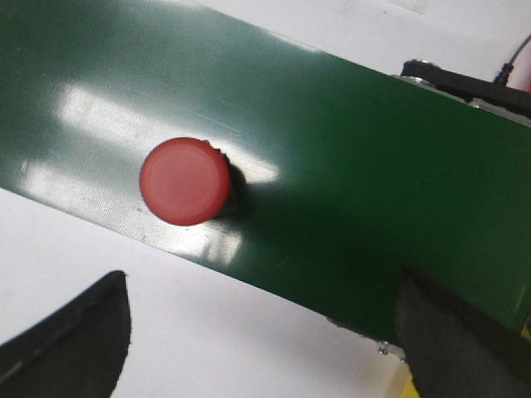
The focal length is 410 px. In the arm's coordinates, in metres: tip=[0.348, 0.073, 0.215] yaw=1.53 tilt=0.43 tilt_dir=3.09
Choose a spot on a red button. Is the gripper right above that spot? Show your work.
Red button: at (185, 180)
Spot straight below the gripper: (270, 258)
Offset right in the image ≈ -0.029 m
Offset up in the image ≈ 0.038 m
Image right, in the arm's axes = (cos(yaw), sin(yaw)) = (cos(1.53), sin(1.53)) = (0.041, 0.999)
Image up, in the arm's axes = (-sin(yaw), cos(yaw)) = (-0.999, 0.041)
Move = offset right × image right + offset up × image up = -0.029 × (0.041, 0.999) + 0.038 × (-0.999, 0.041) = (-0.039, -0.027) m
Target = tip + move = (0.348, 0.073) + (-0.039, -0.027) = (0.309, 0.046) m
Length of the move = √((-0.039)² + (-0.027)²) = 0.047 m
Lined up (within 0.02 m)? 0.047 ≥ 0.02, so no
